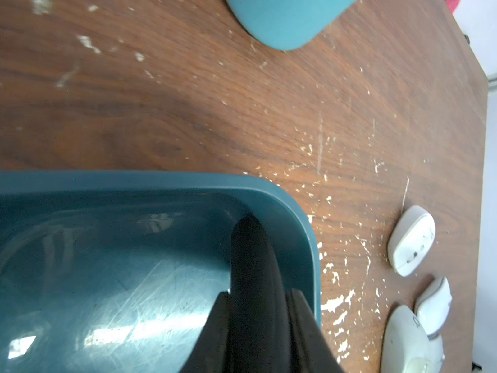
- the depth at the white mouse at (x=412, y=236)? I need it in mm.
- 268 mm.
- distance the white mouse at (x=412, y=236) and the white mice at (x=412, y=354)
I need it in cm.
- 13 cm.
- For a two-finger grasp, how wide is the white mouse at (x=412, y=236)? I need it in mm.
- 53 mm.
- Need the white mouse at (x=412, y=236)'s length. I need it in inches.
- 3 in.
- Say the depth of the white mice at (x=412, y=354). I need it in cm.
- 26 cm.
